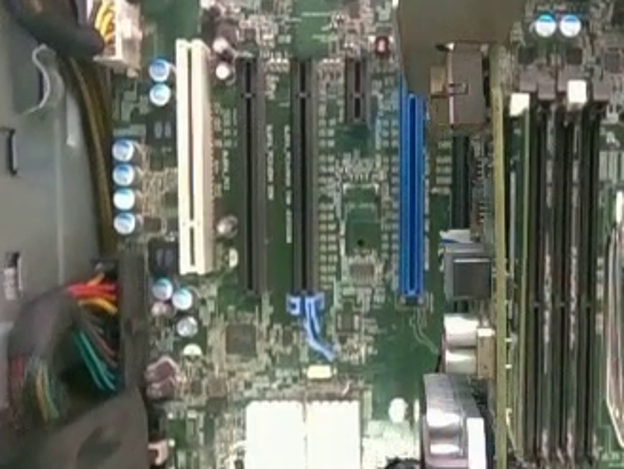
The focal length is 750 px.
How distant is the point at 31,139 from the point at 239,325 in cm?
9.9

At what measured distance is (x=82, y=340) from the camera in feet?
0.864

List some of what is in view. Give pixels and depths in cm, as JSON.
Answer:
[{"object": "motherboard", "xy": [291, 356], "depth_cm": 29.6}]

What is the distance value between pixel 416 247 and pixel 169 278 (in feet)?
0.313

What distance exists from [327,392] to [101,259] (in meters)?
0.097

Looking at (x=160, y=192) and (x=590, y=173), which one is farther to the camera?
(x=160, y=192)

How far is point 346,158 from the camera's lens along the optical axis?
29.1 cm

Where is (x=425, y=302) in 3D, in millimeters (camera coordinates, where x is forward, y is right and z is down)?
(289, 45, 27)

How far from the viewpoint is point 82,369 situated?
267 millimetres

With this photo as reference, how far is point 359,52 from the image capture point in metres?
0.289

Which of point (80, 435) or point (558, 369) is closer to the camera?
point (80, 435)

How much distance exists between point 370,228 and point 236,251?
0.053 metres

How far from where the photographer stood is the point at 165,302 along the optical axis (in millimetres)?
296

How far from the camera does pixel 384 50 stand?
28.8cm

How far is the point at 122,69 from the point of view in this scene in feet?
0.972

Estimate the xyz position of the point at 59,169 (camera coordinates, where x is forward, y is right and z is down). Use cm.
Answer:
(27.7, -8.7, -2.2)

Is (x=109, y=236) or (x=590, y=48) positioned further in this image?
(x=109, y=236)

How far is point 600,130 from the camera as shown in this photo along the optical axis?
0.273 metres
